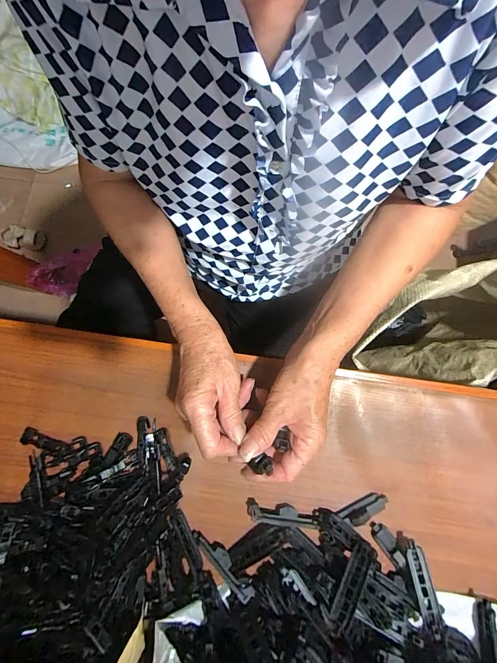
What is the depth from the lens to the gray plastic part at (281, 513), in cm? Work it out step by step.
Edge pixels: (247, 511), (316, 521)
Physical span across the view ≈ 7.4 cm
Span in pixels = √((316 − 247)² + (521 − 511)²) = 70 px
Focal length ≈ 300 px
Distance = focal length × physical span ÷ span in pixels = 300 × 7.4 ÷ 70 = 31.7 cm
